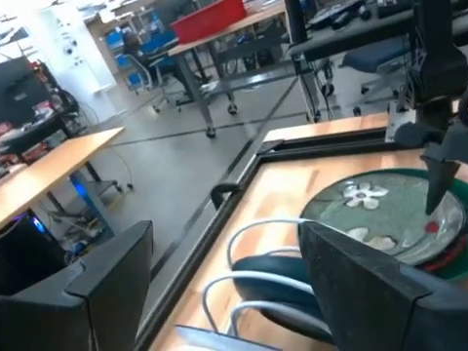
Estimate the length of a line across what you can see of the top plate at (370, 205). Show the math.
True size ≈ 19.9 cm
Opposite edges: (333, 184), (454, 238)
Size in the image = √((454 − 333)² + (238 − 184)²) = 133 px
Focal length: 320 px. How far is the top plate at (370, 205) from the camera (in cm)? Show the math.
Depth = focal length × true size ÷ size in the image = 320 × 19.9 ÷ 133 = 47.9 cm
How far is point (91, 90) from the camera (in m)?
5.628
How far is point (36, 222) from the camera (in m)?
2.398
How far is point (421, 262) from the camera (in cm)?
38.2
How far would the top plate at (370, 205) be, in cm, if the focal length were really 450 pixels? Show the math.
Depth = focal length × true size ÷ size in the image = 450 × 19.9 ÷ 133 = 67.3 cm
